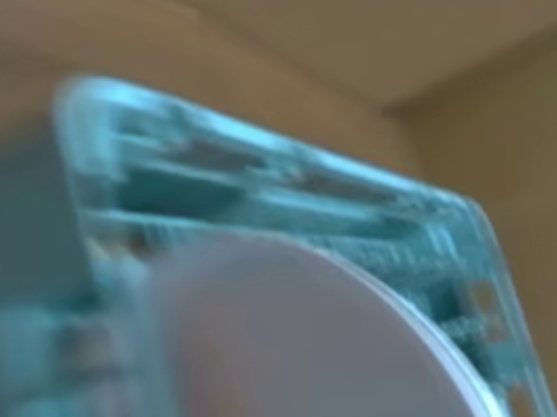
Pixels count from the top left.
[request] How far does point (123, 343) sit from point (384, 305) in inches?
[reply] The segment joining point (384, 305) and point (123, 343) has a length of 3.5 in.
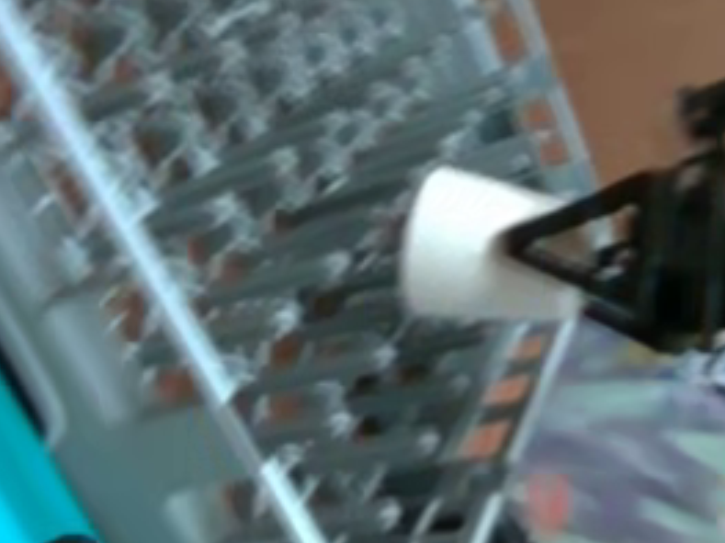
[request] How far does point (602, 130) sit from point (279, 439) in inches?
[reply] The segment joining point (279, 439) and point (602, 130) has a length of 22.3 in.
